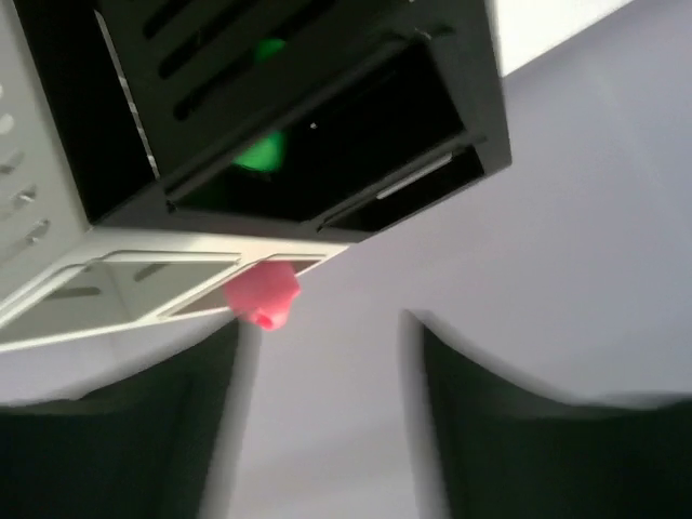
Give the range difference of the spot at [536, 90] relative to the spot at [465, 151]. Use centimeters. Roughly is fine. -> 23 cm
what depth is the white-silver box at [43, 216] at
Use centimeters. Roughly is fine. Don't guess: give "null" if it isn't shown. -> 12 cm
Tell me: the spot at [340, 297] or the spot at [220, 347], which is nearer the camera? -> the spot at [220, 347]
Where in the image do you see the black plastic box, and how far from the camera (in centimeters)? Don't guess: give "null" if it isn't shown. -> [324, 76], 9 cm
